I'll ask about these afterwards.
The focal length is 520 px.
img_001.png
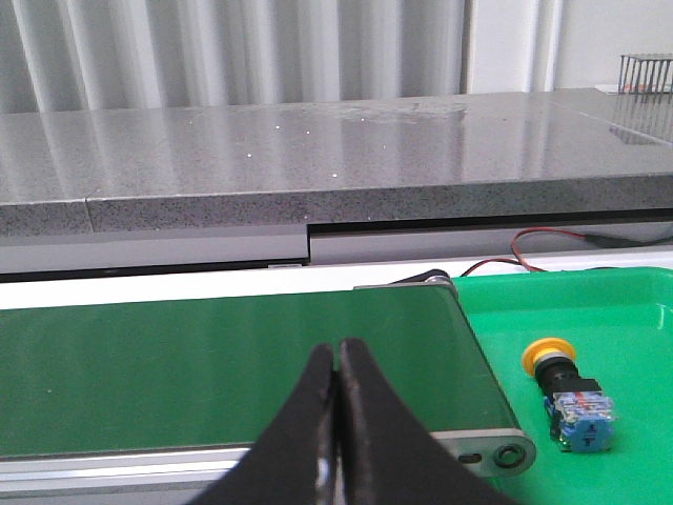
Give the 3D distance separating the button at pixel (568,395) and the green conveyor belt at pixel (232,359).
0.212 metres
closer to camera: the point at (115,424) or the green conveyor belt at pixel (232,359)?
the point at (115,424)
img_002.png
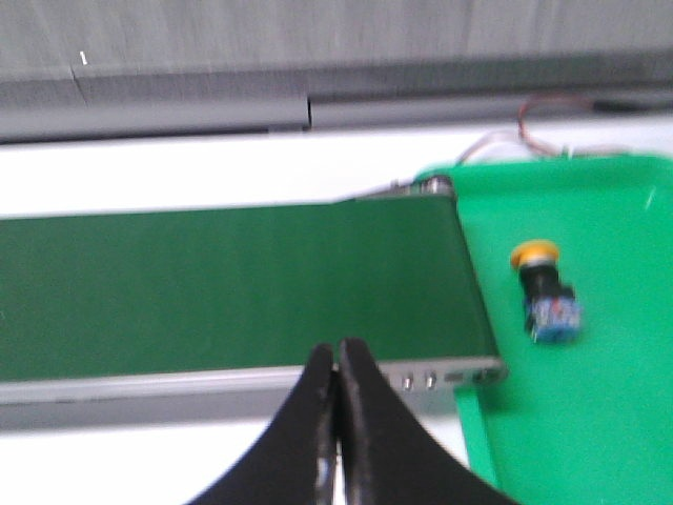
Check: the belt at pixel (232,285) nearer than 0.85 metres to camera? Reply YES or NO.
YES
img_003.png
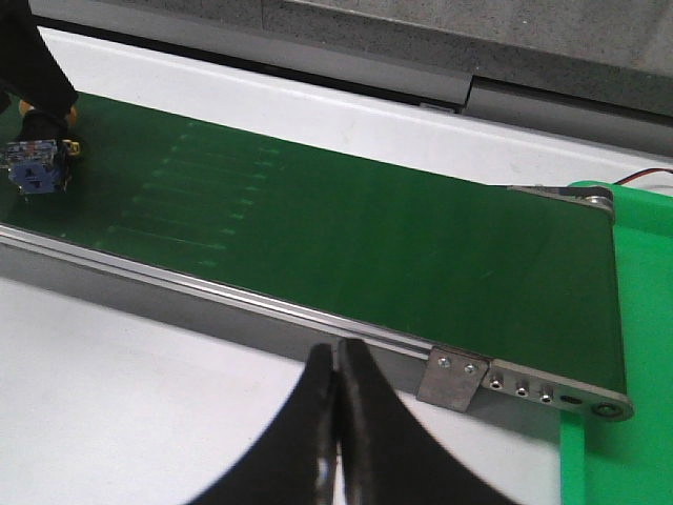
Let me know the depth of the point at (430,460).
0.069 metres
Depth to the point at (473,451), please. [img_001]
0.255 metres
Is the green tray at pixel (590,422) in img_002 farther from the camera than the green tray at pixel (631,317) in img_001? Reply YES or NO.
NO
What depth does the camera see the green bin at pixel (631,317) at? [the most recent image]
0.400 metres
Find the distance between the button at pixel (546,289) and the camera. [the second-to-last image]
0.380 metres
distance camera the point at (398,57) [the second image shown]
0.496 metres
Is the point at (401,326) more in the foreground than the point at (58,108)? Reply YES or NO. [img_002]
YES
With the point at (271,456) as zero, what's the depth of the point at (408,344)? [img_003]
0.234 metres
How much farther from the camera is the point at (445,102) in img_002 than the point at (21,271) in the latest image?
0.164 metres
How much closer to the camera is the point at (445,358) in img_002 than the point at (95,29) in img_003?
0.300 metres
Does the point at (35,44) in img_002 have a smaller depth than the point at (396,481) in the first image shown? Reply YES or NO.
NO
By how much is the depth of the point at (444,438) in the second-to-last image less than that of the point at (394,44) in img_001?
0.655 metres
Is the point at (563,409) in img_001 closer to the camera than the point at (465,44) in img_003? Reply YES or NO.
YES
